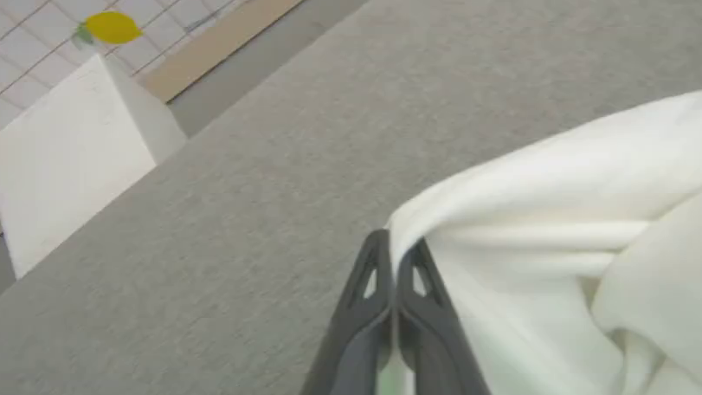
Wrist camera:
Could you figure out which of pixel x=398, y=69 and pixel x=222, y=367 is farther away? That would be pixel x=398, y=69.
In this photo, does pixel x=68, y=342 lie less than 4 in from the point the shot was taken from? (yes/no) No.
Can you tell how far pixel x=161, y=183 is from the camera in inches? Pixel x=161, y=183 sits about 8.6 in away.
Pixel x=68, y=342 is how far from pixel x=222, y=367 in inches? I get 3.3 in.
Let me check the distance from pixel x=398, y=69 to pixel x=250, y=254. (Unit: inches) I get 4.1 in.
Find the real distance, not the image one, between pixel x=161, y=183 and pixel x=621, y=81. (Unit: inches) ~8.2 in
Report the depth value at pixel x=357, y=138. (Unit: inches) It's 7.3 in away.
